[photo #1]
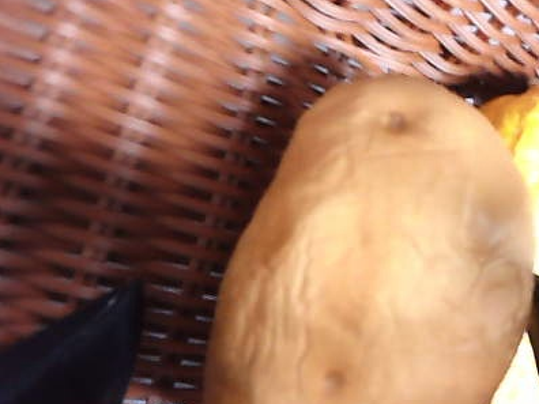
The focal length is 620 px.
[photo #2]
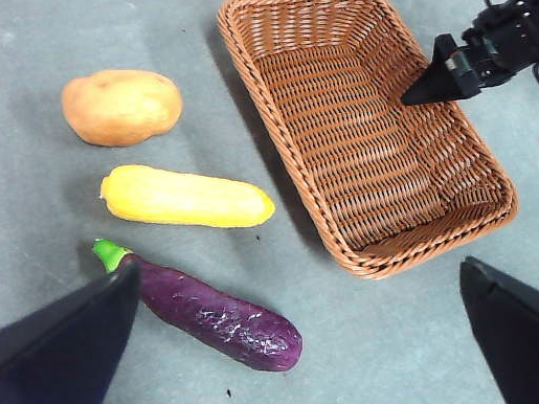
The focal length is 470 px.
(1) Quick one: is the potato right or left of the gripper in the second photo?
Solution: Left
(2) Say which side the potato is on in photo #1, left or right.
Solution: Right
